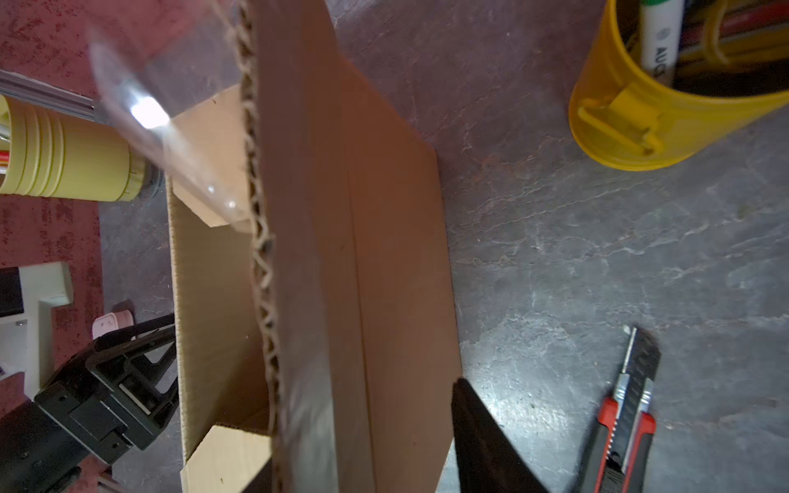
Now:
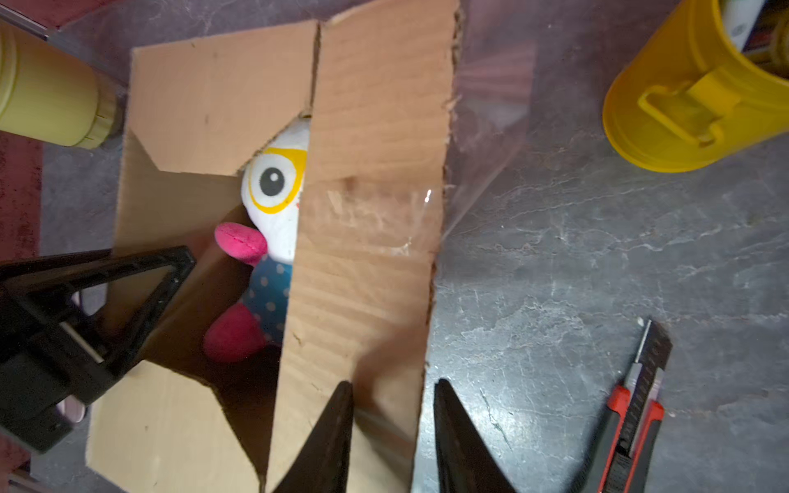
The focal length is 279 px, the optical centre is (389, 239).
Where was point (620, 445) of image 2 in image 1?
[612, 459]
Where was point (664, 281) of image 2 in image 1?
[649, 286]
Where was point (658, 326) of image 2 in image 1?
[645, 333]
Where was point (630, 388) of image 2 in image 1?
[618, 400]
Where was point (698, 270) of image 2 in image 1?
[686, 271]
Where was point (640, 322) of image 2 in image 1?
[626, 330]
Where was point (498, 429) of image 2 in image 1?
hidden
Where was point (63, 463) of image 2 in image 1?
[135, 468]
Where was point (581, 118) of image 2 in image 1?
[548, 124]
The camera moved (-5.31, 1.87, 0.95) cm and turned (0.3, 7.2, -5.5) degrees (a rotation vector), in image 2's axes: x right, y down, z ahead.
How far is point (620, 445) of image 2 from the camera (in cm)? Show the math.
Same point in image 1: (612, 459)
Lens distortion: small, but non-square pixels can throw off triangulation
Estimated depth ≈ 20.4 cm
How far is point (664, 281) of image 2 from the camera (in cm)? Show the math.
Same point in image 1: (649, 286)
Lens distortion: small
Corrected for the turn = (649, 286) rotated by (-0.3, -7.2, 5.5) degrees = (585, 304)
Disparity in x = 585 - 664 = -79 px
Pixels from centre = 585 - 389 = 196 px
Depth = (focal length * move right - pixels from centre * move ahead) / disparity = (279 * (-5.31) - 196 * 0.95) / (-79) = (-1481.49 - 186.2) / (-79) = -1667.69 / (-79) = 21.1 cm
